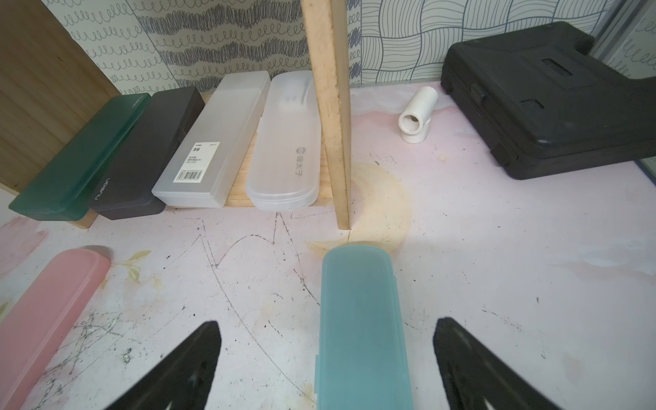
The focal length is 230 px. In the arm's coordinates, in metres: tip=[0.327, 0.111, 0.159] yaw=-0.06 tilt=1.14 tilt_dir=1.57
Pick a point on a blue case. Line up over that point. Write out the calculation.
Blue case: at (360, 368)
Spot straight below the gripper: (344, 365)
Error right in the picture ≈ 0.014 m
Error up in the picture ≈ -0.002 m
Picture right, in the arm's axes = (cos(yaw), sin(yaw)) = (cos(-0.06), sin(-0.06)) = (0.998, -0.060)
Picture up, in the arm's axes = (-sin(yaw), cos(yaw)) = (0.060, 0.998)
Move = error right · picture right + error up · picture up = 0.014 · (0.998, -0.060) + (-0.002) · (0.060, 0.998) = (0.014, -0.003) m
New position = tip + move = (0.327, 0.111) + (0.014, -0.003) = (0.341, 0.108) m
Length of the move = √(0.014² + (-0.003)²) = 0.014 m
Lined up before moving (within 0.02 m)? 0.014 < 0.02, so yes
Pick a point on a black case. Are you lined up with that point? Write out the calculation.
Black case: at (557, 113)
Spot straight below the gripper: (344, 365)
Error right in the picture ≈ 0.252 m
Error up in the picture ≈ 0.213 m
Picture right, in the arm's axes = (cos(yaw), sin(yaw)) = (cos(-0.06), sin(-0.06)) = (0.998, -0.060)
Picture up, in the arm's axes = (-sin(yaw), cos(yaw)) = (0.060, 0.998)
Move = error right · picture right + error up · picture up = 0.252 · (0.998, -0.060) + 0.213 · (0.060, 0.998) = (0.264, 0.197) m
New position = tip + move = (0.327, 0.111) + (0.264, 0.197) = (0.591, 0.308) m
Length of the move = √(0.264² + 0.197²) = 0.329 m
Lined up (within 0.02 m)? 0.329 ≥ 0.02, so no
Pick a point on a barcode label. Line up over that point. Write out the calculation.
Barcode label: at (201, 154)
Spot straight below the gripper: (344, 365)
Error right in the picture ≈ -0.145 m
Error up in the picture ≈ 0.174 m
Picture right, in the arm's axes = (cos(yaw), sin(yaw)) = (cos(-0.06), sin(-0.06)) = (0.998, -0.060)
Picture up, in the arm's axes = (-sin(yaw), cos(yaw)) = (0.060, 0.998)
Move = error right · picture right + error up · picture up = -0.145 · (0.998, -0.060) + 0.174 · (0.060, 0.998) = (-0.134, 0.182) m
New position = tip + move = (0.327, 0.111) + (-0.134, 0.182) = (0.193, 0.293) m
Length of the move = √((-0.134)² + 0.182²) = 0.226 m
Lined up before moving (within 0.02 m)? 0.226 ≥ 0.02, so no
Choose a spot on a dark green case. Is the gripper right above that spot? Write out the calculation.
Dark green case: at (55, 195)
Spot straight below the gripper: (344, 365)
Error right in the picture ≈ -0.306 m
Error up in the picture ≈ 0.138 m
Picture right, in the arm's axes = (cos(yaw), sin(yaw)) = (cos(-0.06), sin(-0.06)) = (0.998, -0.060)
Picture up, in the arm's axes = (-sin(yaw), cos(yaw)) = (0.060, 0.998)
Move = error right · picture right + error up · picture up = -0.306 · (0.998, -0.060) + 0.138 · (0.060, 0.998) = (-0.297, 0.156) m
New position = tip + move = (0.327, 0.111) + (-0.297, 0.156) = (0.030, 0.267) m
Length of the move = √((-0.297)² + 0.156²) = 0.335 m
Lined up (within 0.02 m)? 0.335 ≥ 0.02, so no
